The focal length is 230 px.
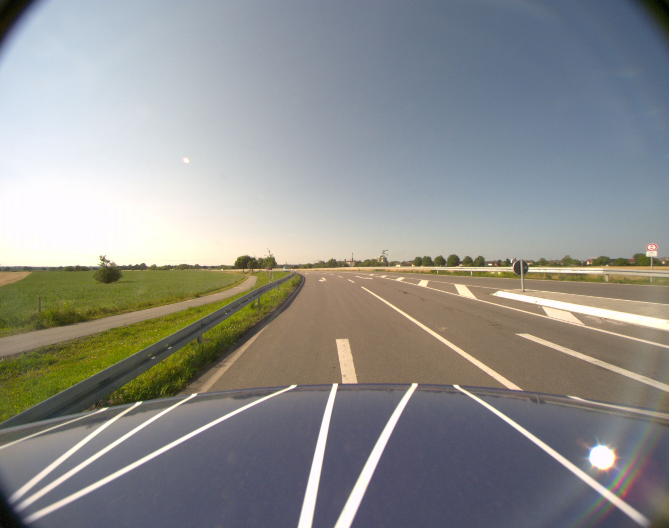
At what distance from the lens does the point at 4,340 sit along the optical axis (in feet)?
27.2

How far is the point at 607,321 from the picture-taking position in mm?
5585

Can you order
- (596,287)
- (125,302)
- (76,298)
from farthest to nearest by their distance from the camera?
(76,298) → (125,302) → (596,287)

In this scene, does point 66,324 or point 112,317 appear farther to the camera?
point 112,317

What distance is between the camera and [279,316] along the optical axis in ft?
25.2

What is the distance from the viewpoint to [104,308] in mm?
13363

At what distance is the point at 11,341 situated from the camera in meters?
8.08

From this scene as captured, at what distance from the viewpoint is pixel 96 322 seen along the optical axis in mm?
11527

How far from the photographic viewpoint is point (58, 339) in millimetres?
8153

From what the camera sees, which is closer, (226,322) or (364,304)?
(226,322)

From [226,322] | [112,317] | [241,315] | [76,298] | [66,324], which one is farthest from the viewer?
[76,298]

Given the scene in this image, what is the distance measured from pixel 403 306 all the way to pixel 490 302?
3284 mm

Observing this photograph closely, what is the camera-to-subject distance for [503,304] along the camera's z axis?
819 cm

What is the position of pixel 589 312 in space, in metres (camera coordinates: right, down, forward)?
(6.74, 1.21, 6.24)

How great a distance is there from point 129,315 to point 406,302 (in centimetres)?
1554

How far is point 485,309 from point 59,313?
17587mm

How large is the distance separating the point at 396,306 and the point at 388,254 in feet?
126

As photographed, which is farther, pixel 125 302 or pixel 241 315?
pixel 125 302

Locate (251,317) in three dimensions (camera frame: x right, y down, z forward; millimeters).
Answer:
(-2663, 1611, 7444)

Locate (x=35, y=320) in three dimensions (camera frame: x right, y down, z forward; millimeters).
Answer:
(-13161, 2339, 10282)

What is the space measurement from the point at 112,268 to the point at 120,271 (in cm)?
160

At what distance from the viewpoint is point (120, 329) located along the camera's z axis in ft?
31.1

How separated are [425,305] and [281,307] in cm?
544
